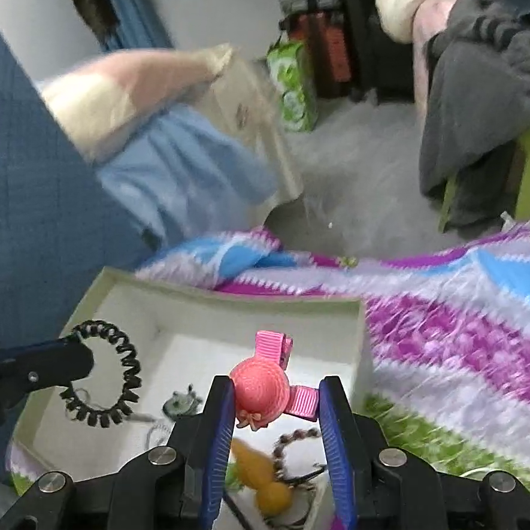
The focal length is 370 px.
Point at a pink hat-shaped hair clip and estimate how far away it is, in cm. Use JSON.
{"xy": [266, 393], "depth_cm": 12.3}
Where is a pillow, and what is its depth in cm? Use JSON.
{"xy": [99, 101], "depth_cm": 38.5}
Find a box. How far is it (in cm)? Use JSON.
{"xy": [189, 334], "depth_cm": 37.9}
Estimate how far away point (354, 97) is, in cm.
146.5
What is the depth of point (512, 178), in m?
0.829
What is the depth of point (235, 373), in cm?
12.8
